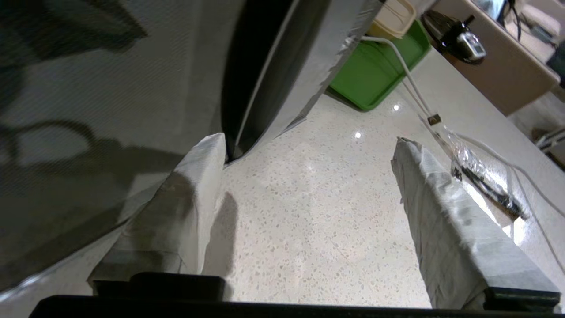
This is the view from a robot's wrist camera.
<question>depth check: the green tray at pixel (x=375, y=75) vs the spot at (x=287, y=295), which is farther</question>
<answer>green tray at pixel (x=375, y=75)</answer>
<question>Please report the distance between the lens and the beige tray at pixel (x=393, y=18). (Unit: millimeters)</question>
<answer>544</answer>
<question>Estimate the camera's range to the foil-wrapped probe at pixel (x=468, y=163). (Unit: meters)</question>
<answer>0.489</answer>
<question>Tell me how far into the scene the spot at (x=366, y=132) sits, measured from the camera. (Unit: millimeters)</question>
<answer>411</answer>
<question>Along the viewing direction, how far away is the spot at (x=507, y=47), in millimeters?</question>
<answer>1375</answer>
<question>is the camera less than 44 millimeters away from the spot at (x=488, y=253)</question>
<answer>No</answer>
